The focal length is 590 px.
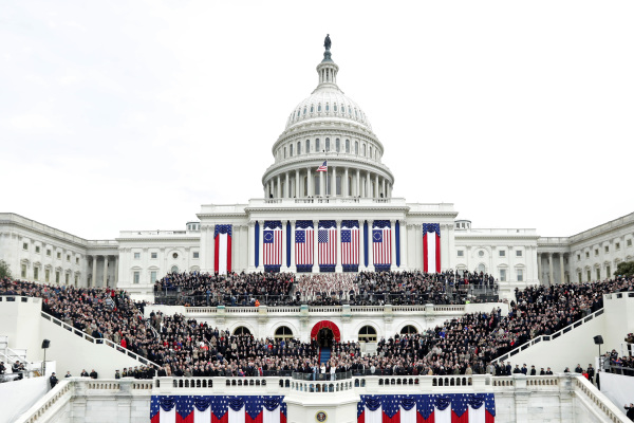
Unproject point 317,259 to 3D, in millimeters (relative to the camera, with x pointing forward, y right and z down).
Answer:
(74812, 67, 6122)

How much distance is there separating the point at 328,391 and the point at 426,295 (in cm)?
2287

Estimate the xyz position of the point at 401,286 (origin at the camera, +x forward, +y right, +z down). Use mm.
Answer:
(52938, 7569, 6712)

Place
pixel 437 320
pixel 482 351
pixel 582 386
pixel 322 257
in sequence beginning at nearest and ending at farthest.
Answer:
pixel 582 386, pixel 482 351, pixel 437 320, pixel 322 257

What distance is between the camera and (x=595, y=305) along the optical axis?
3725cm

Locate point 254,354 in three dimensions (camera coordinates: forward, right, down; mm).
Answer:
(39375, -4214, 9596)

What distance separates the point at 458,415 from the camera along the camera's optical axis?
1231 inches

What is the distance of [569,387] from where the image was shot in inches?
1241

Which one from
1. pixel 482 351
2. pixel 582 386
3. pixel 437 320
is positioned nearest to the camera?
pixel 582 386

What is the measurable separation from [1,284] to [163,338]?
1305cm

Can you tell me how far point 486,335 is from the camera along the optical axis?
132ft

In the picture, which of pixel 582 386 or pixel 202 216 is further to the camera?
pixel 202 216

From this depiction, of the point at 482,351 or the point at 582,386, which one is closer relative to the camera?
the point at 582,386

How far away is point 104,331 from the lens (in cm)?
3762

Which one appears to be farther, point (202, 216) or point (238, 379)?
point (202, 216)

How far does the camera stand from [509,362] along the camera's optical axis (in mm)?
35469

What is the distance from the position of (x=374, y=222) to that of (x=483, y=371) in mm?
44877

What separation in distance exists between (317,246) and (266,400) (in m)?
44.8

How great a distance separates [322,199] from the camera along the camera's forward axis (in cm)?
7912

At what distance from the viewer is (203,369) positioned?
32.2m

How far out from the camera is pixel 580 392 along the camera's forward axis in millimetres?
30797

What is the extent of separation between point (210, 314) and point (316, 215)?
30.6m

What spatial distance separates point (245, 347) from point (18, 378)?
48.5ft
